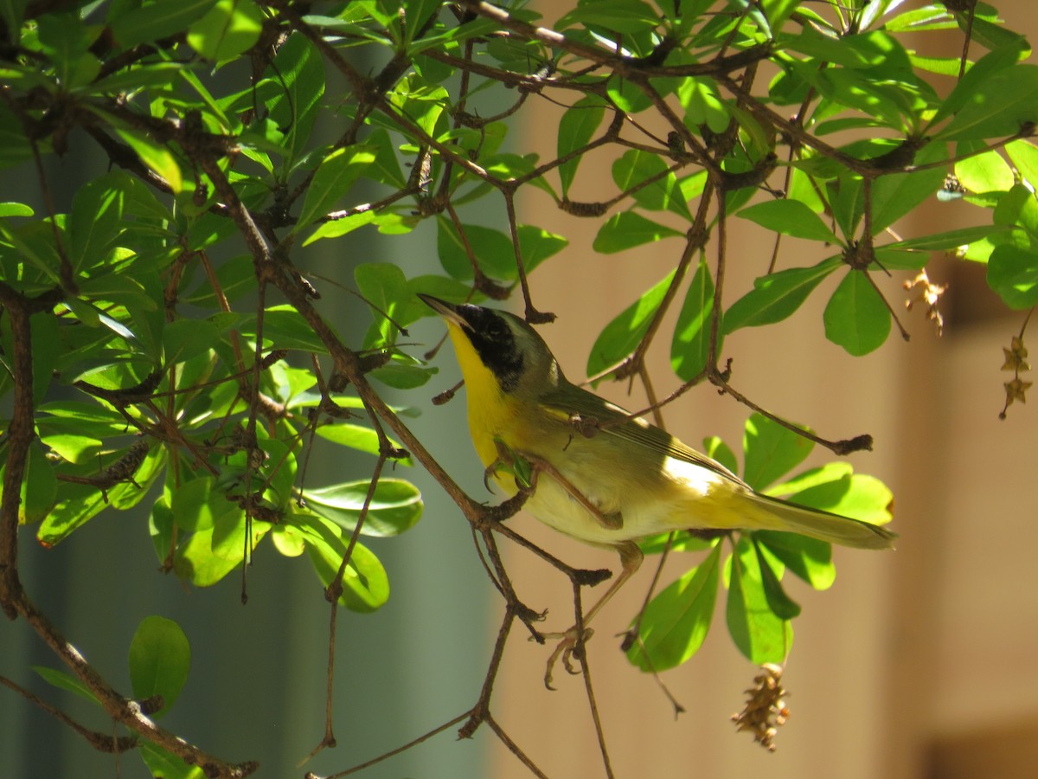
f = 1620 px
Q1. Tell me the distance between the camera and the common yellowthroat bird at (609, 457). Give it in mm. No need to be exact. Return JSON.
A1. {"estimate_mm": 368}

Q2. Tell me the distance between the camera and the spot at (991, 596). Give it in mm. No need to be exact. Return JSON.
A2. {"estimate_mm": 522}

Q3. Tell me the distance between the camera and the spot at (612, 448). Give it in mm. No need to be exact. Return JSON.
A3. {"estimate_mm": 370}

